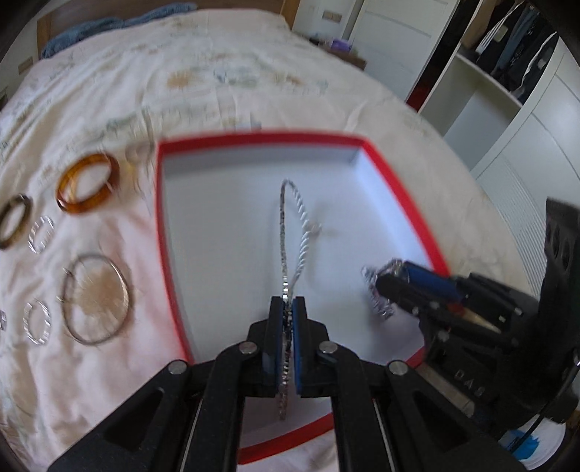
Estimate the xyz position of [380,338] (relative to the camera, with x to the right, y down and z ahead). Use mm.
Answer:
(71, 79, 155)

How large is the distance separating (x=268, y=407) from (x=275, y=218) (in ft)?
0.458

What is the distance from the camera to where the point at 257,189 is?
0.189 meters

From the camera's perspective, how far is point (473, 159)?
1.197 meters

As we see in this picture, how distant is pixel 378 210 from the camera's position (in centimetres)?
22.2

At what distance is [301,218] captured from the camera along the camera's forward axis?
0.618ft

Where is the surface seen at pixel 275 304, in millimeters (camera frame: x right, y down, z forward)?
(-7, 34, 110)

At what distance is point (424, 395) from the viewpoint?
0.048 meters

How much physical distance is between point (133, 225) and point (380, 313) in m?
0.210

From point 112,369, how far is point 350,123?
366 mm

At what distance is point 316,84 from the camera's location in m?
0.360

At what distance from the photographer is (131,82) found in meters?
0.269

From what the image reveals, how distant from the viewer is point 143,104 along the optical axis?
0.234 m

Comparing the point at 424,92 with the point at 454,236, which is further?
the point at 424,92

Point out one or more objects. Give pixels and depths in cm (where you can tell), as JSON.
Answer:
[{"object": "watch", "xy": [383, 308], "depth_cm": 16.4}, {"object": "amber bangle", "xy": [87, 188]}, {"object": "red-rimmed box", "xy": [262, 138], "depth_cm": 17.7}, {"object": "silver necklace", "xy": [287, 223]}, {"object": "dark bangle", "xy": [13, 222]}, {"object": "wardrobe", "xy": [514, 104]}]

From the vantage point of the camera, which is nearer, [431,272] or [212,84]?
[431,272]

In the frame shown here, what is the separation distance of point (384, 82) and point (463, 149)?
76.7 centimetres

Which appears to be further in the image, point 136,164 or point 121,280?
point 136,164
